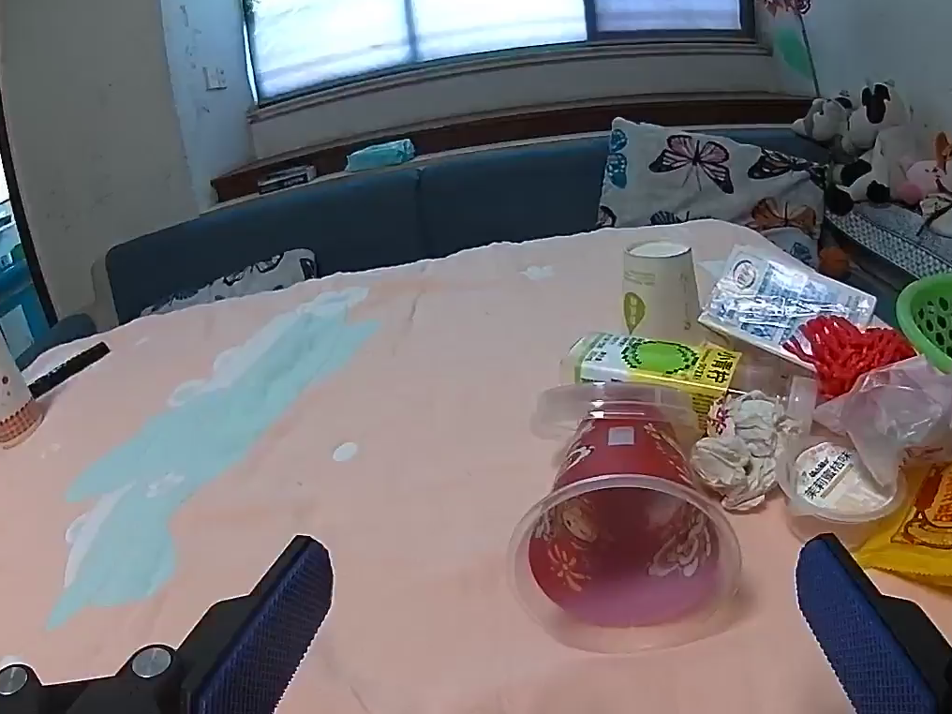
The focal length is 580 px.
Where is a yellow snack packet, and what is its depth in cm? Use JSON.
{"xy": [951, 525], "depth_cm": 22.1}
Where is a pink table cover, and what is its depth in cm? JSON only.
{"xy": [375, 454], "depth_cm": 37.9}
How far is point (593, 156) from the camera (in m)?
1.408
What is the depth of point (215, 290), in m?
1.344
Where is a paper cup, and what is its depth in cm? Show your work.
Location: (661, 286)
Edges: (621, 301), (698, 290)
Apparent size = √((698 - 621)² + (301 - 290)²) = 78 px
Physical size ≈ 6.0 cm
Distance = focal length × physical size / apparent size = 580 × 6.0 / 78 = 44.6 cm
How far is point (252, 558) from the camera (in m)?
0.296
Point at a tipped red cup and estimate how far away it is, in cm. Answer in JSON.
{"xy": [623, 539], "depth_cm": 28.0}
